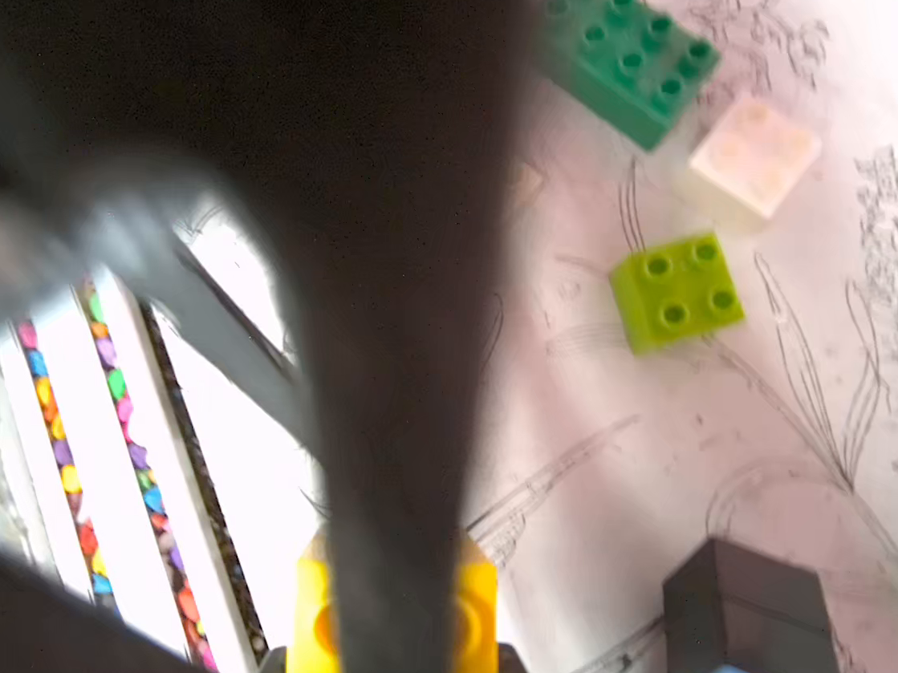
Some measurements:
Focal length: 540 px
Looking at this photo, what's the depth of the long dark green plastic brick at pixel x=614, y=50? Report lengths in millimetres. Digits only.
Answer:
196
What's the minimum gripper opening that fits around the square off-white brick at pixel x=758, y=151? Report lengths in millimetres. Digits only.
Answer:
32
